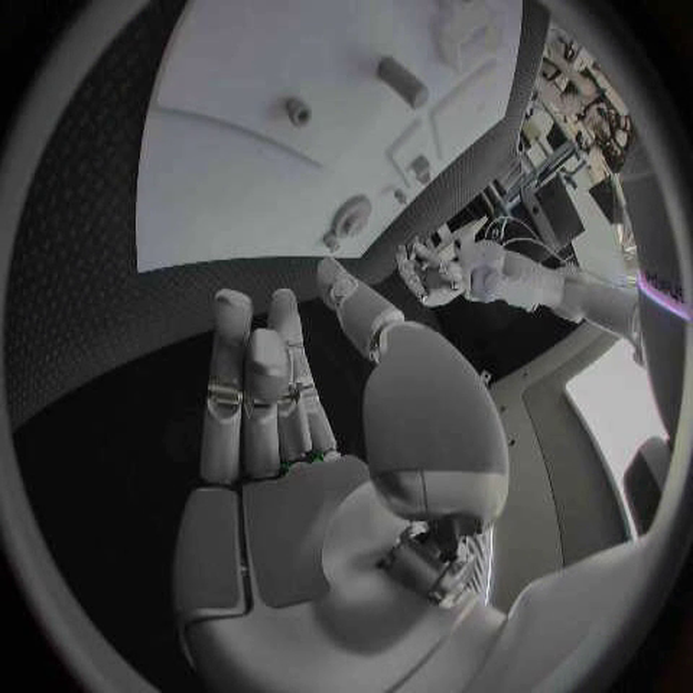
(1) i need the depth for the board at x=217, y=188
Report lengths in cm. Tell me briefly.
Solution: Seen from the camera, the board at x=217, y=188 lies at a depth of 10.8 cm.
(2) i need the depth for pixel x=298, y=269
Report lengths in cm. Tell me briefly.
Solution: Seen from the camera, pixel x=298, y=269 lies at a depth of 29.4 cm.
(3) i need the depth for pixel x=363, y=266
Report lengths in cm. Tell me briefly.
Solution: Seen from the camera, pixel x=363, y=266 lies at a depth of 47.8 cm.
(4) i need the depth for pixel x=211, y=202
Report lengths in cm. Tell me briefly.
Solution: Seen from the camera, pixel x=211, y=202 lies at a depth of 11.4 cm.
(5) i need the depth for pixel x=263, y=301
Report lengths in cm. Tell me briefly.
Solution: Seen from the camera, pixel x=263, y=301 lies at a depth of 30.3 cm.
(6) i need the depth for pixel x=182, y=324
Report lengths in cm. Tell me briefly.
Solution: Seen from the camera, pixel x=182, y=324 lies at a depth of 20.1 cm.
